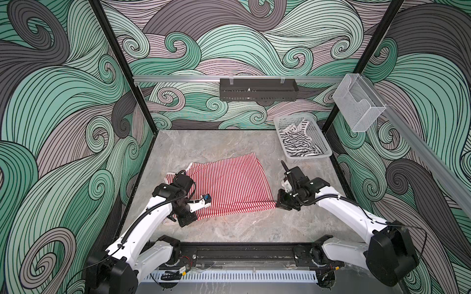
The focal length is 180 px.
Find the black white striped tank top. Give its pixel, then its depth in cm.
(297, 142), 113.3 cm
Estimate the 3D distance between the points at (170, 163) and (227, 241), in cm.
54.4
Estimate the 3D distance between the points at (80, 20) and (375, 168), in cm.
138.6
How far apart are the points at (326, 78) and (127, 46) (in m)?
1.022
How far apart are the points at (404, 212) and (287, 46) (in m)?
0.864
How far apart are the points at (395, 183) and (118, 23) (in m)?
1.367
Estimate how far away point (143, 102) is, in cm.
107.8
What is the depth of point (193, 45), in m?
0.855
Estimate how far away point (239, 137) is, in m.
1.197
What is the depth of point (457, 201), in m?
0.512
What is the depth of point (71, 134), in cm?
63.1
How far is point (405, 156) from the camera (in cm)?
69.8
